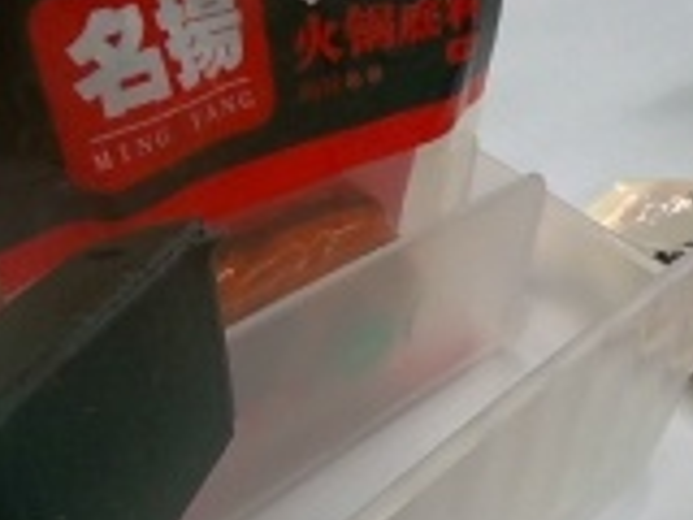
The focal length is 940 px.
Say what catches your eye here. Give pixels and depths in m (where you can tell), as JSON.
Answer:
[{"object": "black-and-red packet", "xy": [223, 15], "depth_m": 0.170}, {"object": "clear plastic bin", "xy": [409, 491]}]

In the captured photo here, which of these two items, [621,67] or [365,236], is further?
[621,67]

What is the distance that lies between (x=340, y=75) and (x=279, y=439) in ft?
0.28

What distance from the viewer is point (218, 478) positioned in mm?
212

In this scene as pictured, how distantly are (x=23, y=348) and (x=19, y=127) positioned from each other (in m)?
0.09

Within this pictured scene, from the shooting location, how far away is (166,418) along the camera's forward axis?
0.293 ft

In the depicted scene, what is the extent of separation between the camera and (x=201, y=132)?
6.86 inches

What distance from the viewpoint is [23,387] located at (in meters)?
0.07

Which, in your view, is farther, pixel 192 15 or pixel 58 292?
pixel 192 15

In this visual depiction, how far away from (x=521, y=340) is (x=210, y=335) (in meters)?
0.18

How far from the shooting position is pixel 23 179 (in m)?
0.16

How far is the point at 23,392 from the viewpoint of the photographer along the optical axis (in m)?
0.07

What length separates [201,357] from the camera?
96 millimetres

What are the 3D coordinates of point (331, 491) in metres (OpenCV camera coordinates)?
(-0.003, 0.056, 0.232)

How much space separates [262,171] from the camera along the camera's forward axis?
18.7 cm

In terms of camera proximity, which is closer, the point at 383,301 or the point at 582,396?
the point at 582,396

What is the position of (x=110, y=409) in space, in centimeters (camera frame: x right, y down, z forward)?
(-1.8, 1.2, 8.1)

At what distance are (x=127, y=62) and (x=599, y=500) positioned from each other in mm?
132
